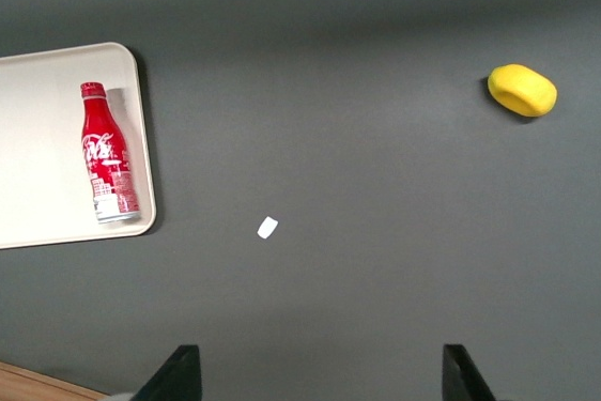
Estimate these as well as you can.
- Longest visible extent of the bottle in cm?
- 18.6 cm
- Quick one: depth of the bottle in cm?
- 53.4 cm
